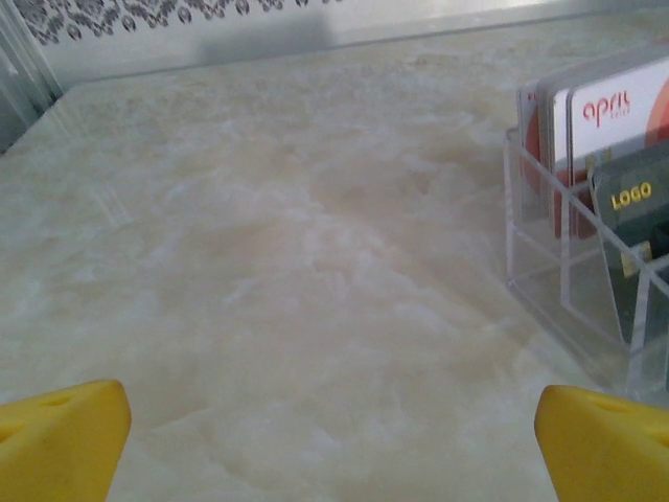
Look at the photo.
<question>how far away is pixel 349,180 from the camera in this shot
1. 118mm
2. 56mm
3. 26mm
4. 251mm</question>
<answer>4</answer>
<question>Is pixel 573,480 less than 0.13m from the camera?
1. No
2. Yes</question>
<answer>2</answer>
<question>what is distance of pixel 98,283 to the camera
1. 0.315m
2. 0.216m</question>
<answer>2</answer>
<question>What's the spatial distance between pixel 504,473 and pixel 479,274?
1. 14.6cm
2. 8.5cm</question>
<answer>2</answer>
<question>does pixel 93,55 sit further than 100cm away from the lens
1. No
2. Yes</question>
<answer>1</answer>
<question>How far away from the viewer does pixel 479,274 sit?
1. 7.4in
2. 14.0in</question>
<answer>1</answer>
